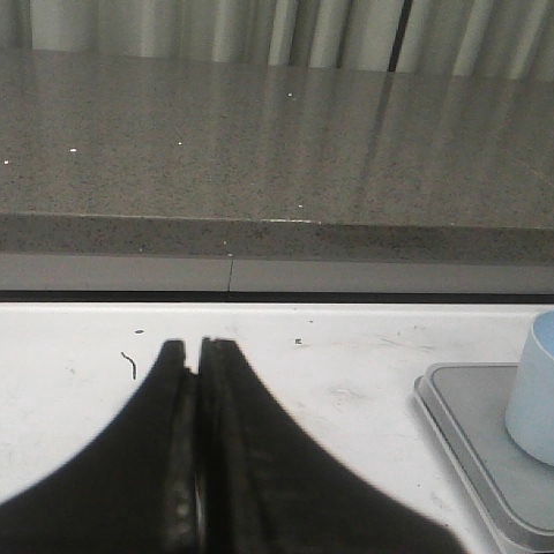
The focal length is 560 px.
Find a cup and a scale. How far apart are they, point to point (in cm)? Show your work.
Cup: at (539, 409), depth ≈ 35.6 cm
Scale: at (521, 495), depth ≈ 34.9 cm
Gap in the image plane ≈ 5.3 cm
Depth gap = 35.6 − 34.9 = 0.7 cm
Total distance = √(gap in the image plane² + depth gap²) = √(5.3² + 0.7²) = 5.3 cm
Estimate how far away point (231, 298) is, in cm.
57.0
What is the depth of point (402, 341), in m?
0.534
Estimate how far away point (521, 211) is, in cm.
57.7
